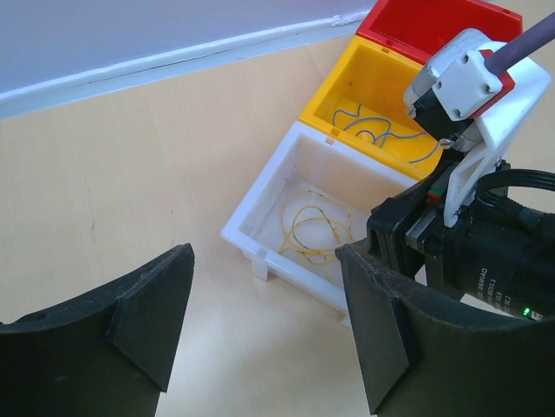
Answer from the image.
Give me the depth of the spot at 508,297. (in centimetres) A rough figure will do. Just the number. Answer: 16
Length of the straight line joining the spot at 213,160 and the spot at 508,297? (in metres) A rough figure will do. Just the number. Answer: 0.29
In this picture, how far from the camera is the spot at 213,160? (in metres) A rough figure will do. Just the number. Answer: 0.36
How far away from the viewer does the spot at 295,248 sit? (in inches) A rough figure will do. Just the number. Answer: 13
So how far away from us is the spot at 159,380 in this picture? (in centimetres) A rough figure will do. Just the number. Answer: 11
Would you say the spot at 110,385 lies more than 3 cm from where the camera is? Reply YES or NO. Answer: YES
